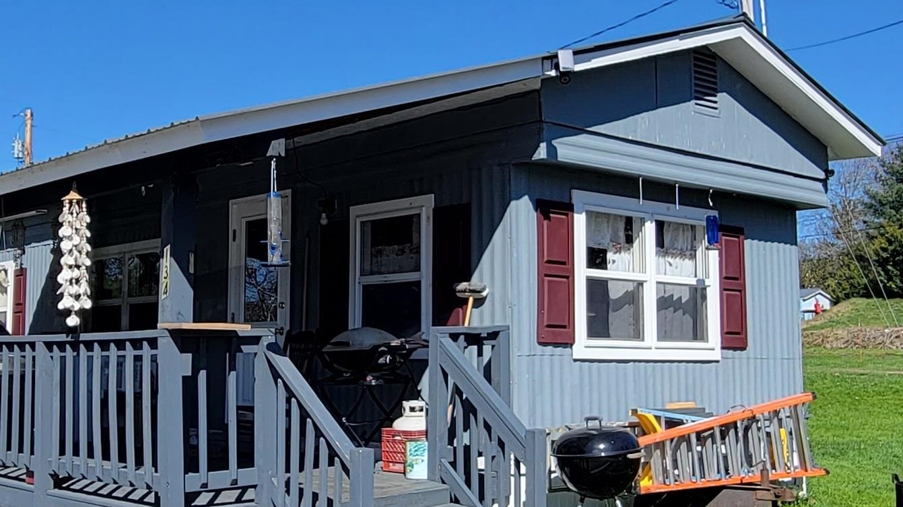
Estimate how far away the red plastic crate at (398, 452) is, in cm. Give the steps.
Edges: (401, 429), (401, 474)
Actual span ≈ 29.8 cm
Span in the image = 474 − 429 = 45 px
Focal length ≈ 1000 px
Distance = focal length × actual span ÷ span in the image = 1000 × 29.8 ÷ 45 = 662.2 cm
